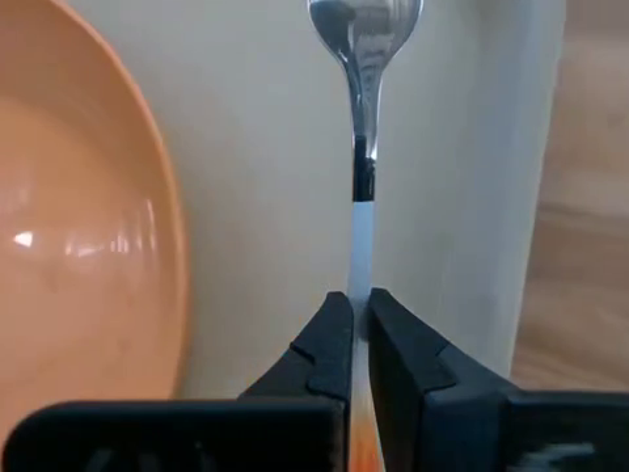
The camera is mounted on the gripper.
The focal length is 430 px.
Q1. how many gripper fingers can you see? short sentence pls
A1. Two gripper fingers are visible.

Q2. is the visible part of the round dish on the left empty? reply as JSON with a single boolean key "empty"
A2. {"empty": true}

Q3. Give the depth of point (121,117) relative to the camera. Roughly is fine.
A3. 161 millimeters

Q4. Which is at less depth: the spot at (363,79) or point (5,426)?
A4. the spot at (363,79)

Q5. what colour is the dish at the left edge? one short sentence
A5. The dish is orange.

